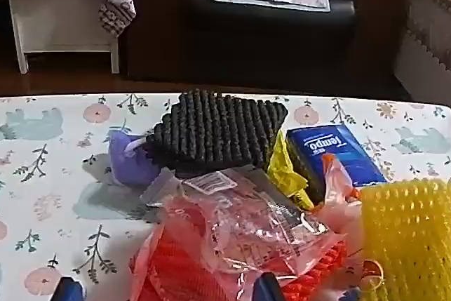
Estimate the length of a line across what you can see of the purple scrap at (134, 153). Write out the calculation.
Actual span ≈ 3.7 cm
Endpoints: (134, 133), (134, 186)
Span in the image = 186 - 133 = 53 px
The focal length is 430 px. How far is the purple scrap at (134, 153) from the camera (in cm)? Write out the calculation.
Distance from the camera = focal length · actual span / span in the image = 430 · 3.7 / 53 = 30.0 cm
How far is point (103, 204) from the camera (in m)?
0.293
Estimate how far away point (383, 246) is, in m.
0.203
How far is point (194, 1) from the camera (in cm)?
119.2
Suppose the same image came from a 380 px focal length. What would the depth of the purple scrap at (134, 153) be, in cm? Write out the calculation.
Distance from the camera = focal length · actual span / span in the image = 380 · 3.7 / 53 = 26.5 cm
